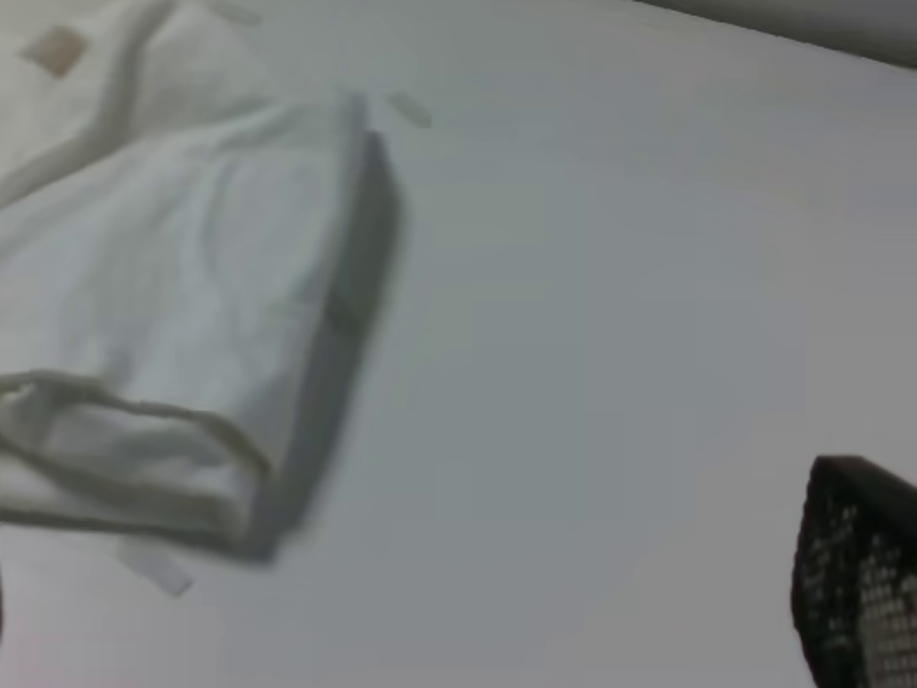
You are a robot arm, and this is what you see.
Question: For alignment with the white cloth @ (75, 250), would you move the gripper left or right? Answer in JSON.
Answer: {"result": "left"}

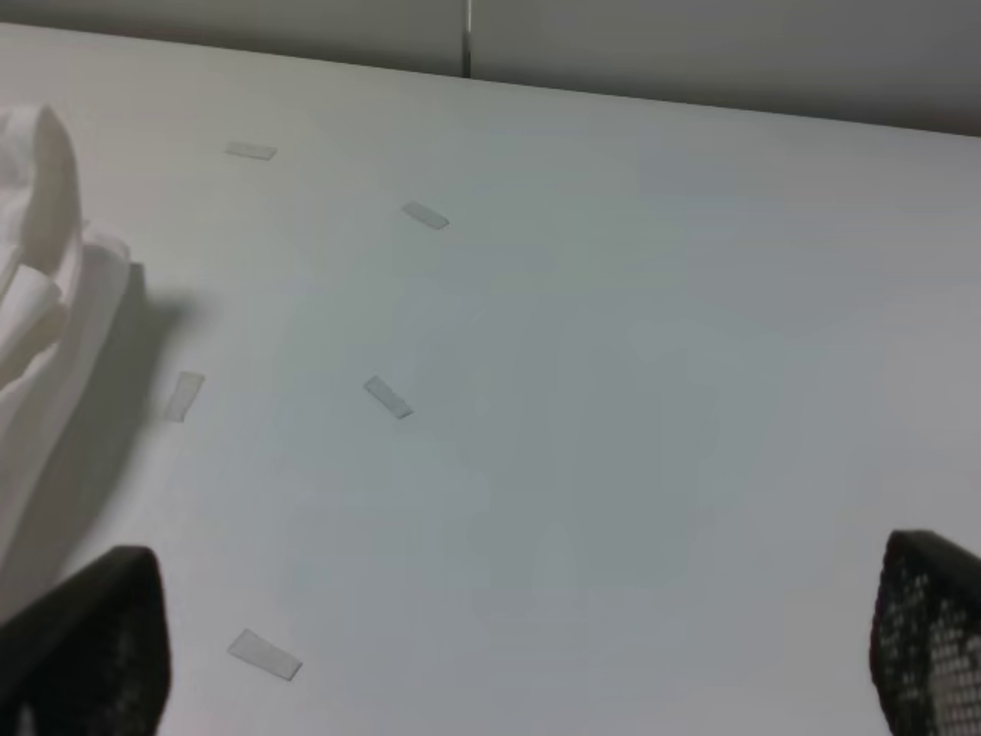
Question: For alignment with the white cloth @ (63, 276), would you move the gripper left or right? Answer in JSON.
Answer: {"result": "left"}

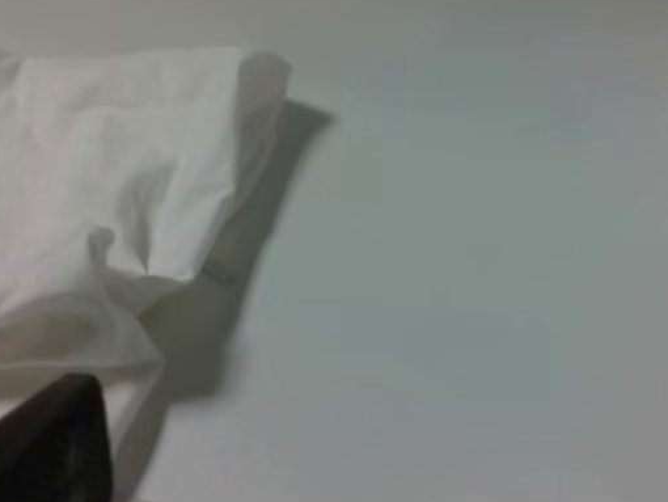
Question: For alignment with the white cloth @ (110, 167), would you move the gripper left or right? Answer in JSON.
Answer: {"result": "left"}

